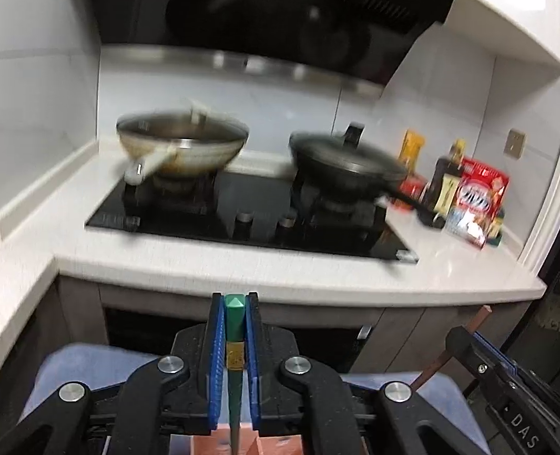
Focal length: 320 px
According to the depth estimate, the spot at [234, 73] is 91.4cm from the camera.
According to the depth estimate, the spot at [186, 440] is 32.8cm from the camera.
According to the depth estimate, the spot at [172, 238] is 61.7cm from the camera.
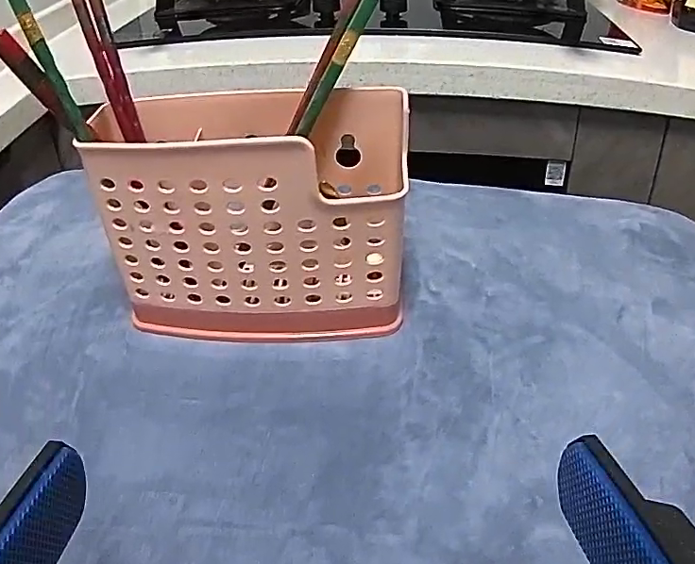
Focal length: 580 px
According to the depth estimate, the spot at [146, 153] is 28.8cm from the camera.
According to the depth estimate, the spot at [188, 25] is 77.2cm from the camera.
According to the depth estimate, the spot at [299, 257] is 33.5cm from the camera.
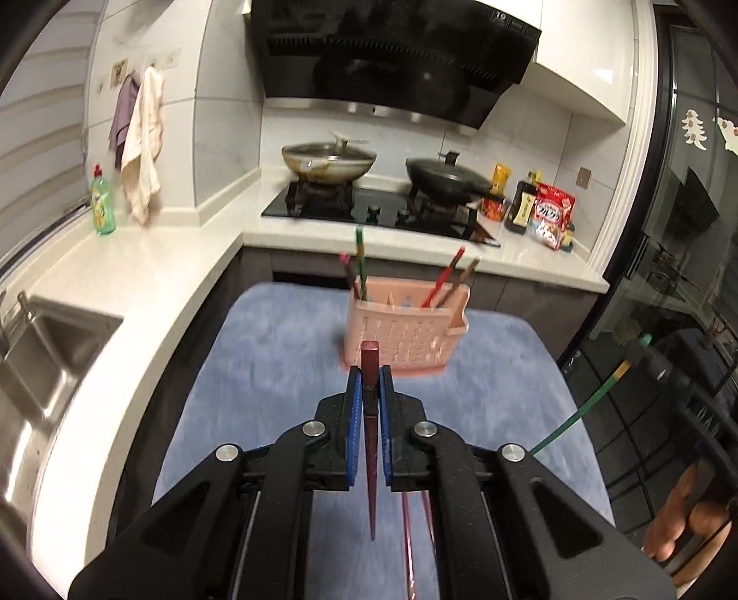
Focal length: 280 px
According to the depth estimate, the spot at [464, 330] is 41.9cm from the camera.
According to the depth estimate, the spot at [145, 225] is 61.9cm from the camera.
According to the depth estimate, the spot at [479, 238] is 87.5cm from the camera.
